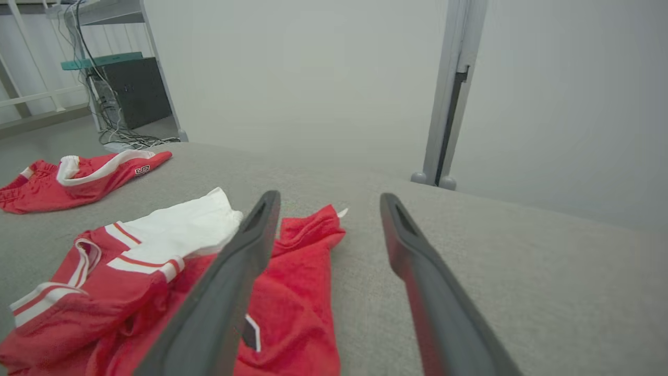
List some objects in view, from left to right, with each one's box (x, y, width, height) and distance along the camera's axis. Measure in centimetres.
- red garment: [0, 150, 172, 64], 41.3 cm
- red garment: [0, 206, 345, 169], 15.0 cm
- red and white shirt: [0, 188, 243, 187], 17.6 cm
- teal box: [61, 52, 82, 18], 147.9 cm
- black computer case: [98, 57, 74, 72], 179.1 cm
- white partition panel: [144, 0, 303, 180], 63.4 cm
- red and white shirt: [234, 205, 111, 171], 15.8 cm
- white partition panel: [450, 0, 218, 231], 47.1 cm

